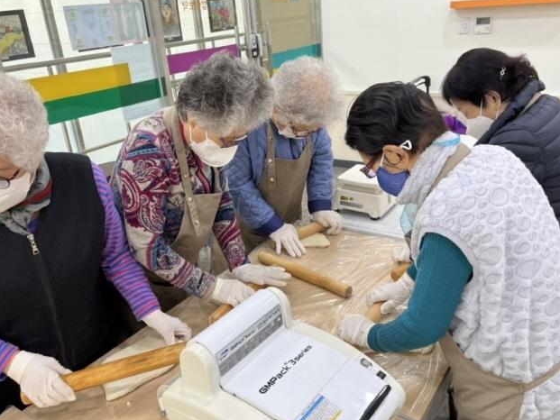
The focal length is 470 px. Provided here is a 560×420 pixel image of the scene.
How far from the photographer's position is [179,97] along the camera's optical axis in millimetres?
1324

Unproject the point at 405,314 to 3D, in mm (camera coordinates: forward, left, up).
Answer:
(984, -261, -217)

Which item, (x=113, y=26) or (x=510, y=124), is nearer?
(x=510, y=124)

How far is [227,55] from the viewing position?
4.36 feet

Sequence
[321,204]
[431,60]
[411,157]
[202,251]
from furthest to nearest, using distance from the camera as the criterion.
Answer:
[431,60] > [321,204] > [202,251] > [411,157]

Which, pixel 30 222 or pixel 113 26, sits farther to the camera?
pixel 113 26

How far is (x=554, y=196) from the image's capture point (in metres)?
1.33

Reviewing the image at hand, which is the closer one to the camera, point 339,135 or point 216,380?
point 216,380

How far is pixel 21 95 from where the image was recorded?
100 cm

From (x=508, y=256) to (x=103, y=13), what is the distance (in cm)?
301

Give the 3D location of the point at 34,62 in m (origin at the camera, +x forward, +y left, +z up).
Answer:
(2.80, 1.44, 0.86)

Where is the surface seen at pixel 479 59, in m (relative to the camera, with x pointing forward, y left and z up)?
(1.57, -0.66, 0.50)

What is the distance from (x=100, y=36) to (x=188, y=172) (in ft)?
7.02

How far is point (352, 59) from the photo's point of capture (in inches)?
182

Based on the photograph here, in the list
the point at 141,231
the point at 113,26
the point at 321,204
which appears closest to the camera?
the point at 141,231

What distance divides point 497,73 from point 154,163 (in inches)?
44.2

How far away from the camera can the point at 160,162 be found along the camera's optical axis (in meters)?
1.35

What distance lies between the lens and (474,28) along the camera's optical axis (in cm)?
390

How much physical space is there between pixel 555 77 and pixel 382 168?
3.40 meters

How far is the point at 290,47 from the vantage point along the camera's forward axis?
182 inches

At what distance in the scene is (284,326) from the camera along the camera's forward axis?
1.03m

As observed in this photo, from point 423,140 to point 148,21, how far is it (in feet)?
9.59

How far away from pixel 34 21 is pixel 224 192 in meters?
1.98
